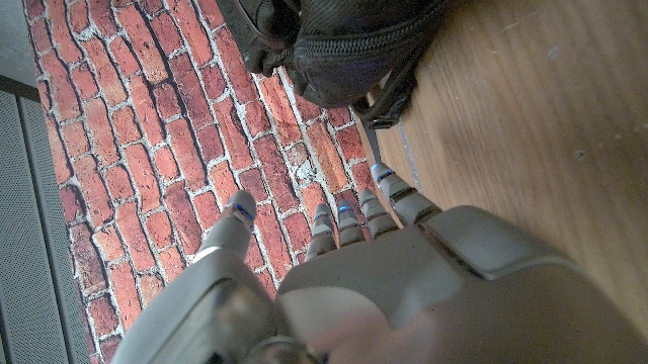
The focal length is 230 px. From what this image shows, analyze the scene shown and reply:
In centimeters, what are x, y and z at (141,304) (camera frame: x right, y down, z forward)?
(-46.2, 28.0, 58.6)

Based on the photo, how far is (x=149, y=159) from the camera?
60.9 centimetres

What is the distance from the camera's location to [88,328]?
579 mm

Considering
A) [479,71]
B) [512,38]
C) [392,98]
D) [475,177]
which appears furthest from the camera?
[392,98]

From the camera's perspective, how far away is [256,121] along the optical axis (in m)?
0.596

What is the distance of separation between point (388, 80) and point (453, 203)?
12.9 cm

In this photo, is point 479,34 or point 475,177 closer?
point 479,34

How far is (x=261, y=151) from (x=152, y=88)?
343mm

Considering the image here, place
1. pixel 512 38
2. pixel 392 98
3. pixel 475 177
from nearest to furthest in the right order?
pixel 512 38, pixel 475 177, pixel 392 98

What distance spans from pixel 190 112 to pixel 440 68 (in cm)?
62.1

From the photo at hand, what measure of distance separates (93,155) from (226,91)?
0.397 metres

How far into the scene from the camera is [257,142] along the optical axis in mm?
591

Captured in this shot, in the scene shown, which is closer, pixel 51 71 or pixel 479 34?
pixel 479 34

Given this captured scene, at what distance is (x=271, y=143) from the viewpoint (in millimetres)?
589

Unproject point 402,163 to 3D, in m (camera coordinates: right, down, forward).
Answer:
(0.122, -0.033, 0.328)

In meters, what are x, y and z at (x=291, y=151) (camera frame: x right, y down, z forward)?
(-0.072, -0.088, 0.584)

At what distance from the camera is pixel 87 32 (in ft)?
1.992

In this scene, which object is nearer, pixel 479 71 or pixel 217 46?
pixel 479 71

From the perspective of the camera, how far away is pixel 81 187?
0.607 m

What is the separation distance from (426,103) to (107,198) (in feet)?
2.570

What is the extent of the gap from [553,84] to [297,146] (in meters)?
0.508

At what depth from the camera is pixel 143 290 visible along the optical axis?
23.20 inches

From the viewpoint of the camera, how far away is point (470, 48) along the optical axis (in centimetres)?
15.0
